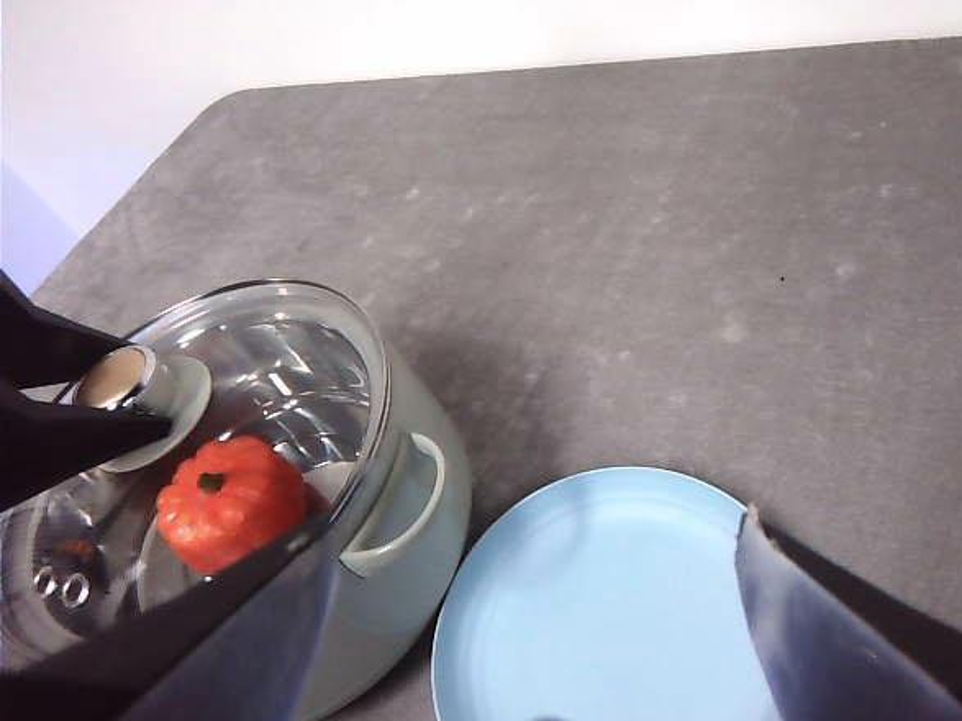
1. If someone wants the gripper to touch the lid, which way, right or left, should they move it in the camera's view?
left
2. Which sideways direction, left or right, would not bring the gripper nearer to the pumpkin as the camera sees it?
right
